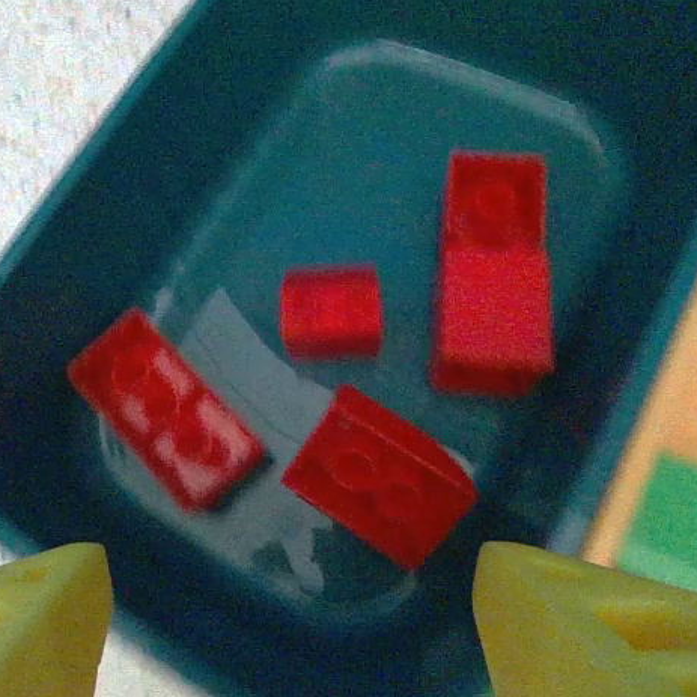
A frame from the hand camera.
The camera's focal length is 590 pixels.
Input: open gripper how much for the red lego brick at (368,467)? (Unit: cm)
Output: 4.6
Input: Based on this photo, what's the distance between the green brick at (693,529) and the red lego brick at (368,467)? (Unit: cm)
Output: 9.5
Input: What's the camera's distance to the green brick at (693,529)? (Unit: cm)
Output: 16.6
